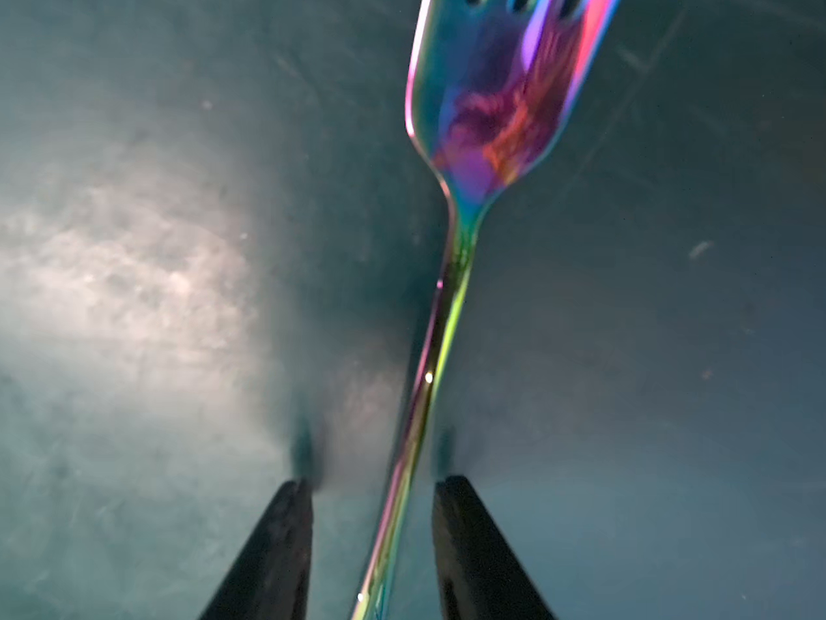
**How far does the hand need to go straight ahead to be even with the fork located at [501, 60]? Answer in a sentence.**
Along the tool axis, the fork located at [501, 60] sits beyond the tool tip by 8 millimetres.

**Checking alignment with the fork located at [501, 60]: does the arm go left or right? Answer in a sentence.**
Measured against the claw, the fork located at [501, 60] lies right.

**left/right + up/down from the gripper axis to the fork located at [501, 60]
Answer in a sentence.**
Aligning the claw with the fork located at [501, 60] in the gripper's own frame takes 15 millimetres to the right and 85 millimetres up.

